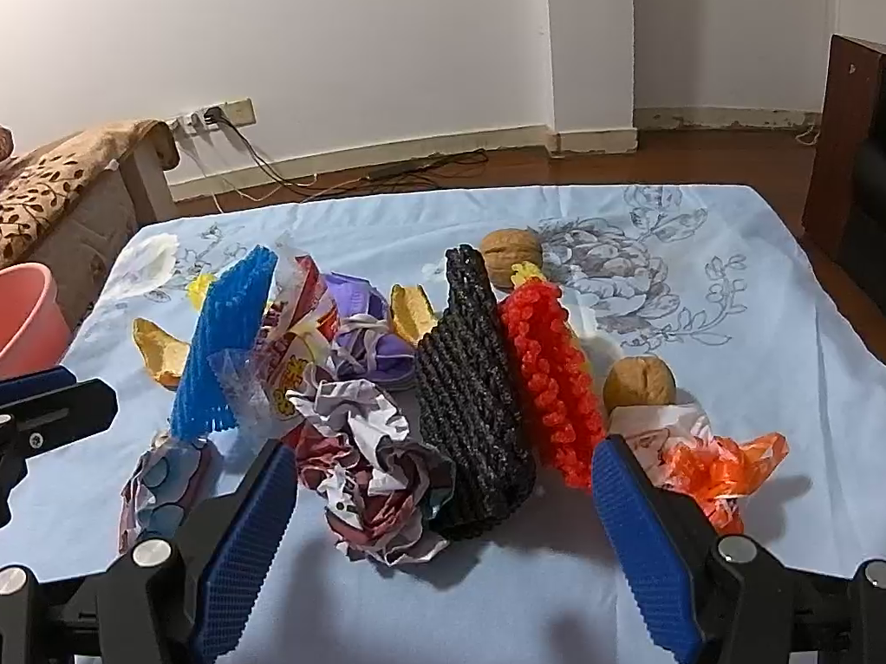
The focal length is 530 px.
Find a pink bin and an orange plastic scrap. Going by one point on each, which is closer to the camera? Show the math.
Pink bin: at (2, 329), depth ≈ 38.8 cm
Orange plastic scrap: at (556, 393), depth ≈ 15.8 cm
Comparison: 15.8 < 38.8
Closer: orange plastic scrap
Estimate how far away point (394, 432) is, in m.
0.16
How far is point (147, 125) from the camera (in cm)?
89.1
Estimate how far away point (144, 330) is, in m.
0.30
